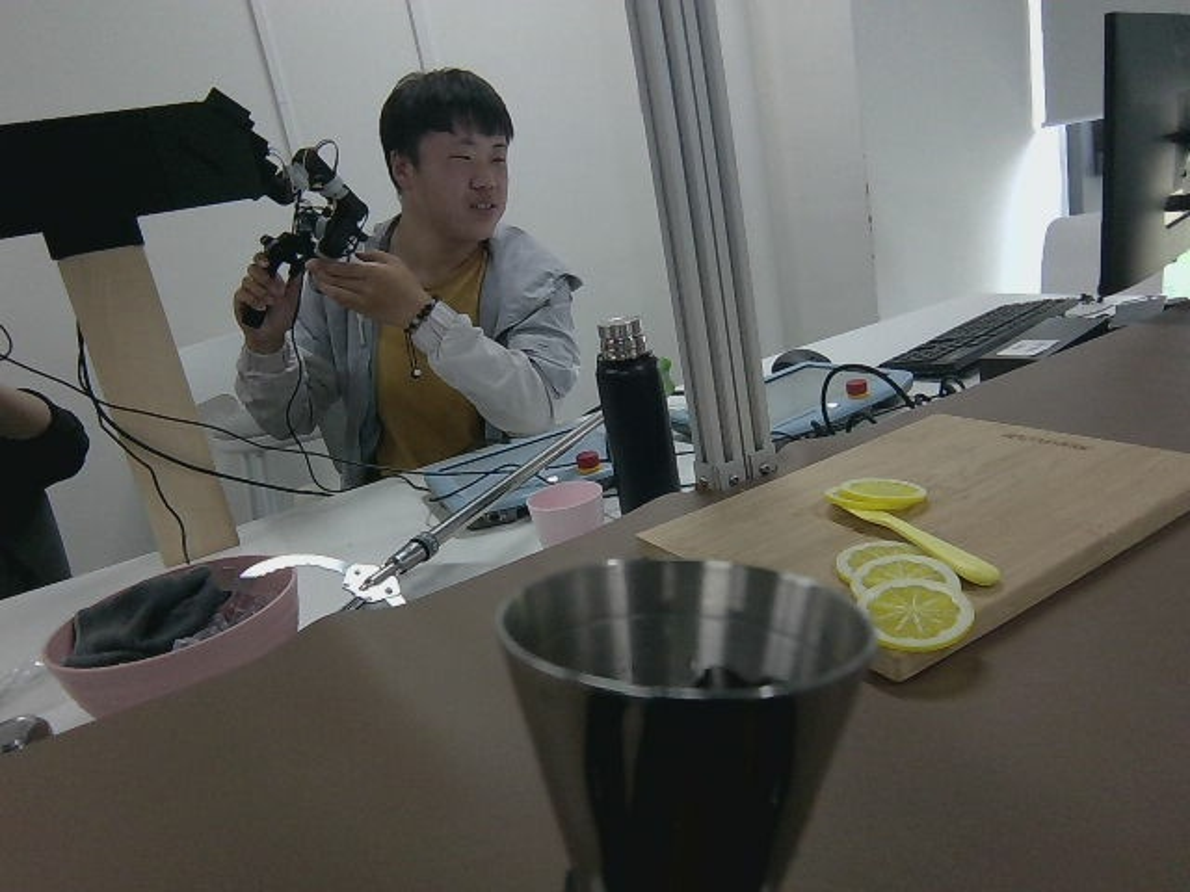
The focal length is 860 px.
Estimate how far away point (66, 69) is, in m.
2.04
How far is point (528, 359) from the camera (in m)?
1.34
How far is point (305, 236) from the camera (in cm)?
116.0
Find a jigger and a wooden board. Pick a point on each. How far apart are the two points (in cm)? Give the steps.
Jigger: at (713, 762), depth ≈ 14.8 cm
Wooden board: at (1044, 502), depth ≈ 56.1 cm
Difference across the image ≈ 27.1 cm
Depth difference = 56.1 − 14.8 = 41.3 cm
Straight-line distance = √(difference across the image² + depth difference²) = √(27.1² + 41.3²) = 49.4 cm
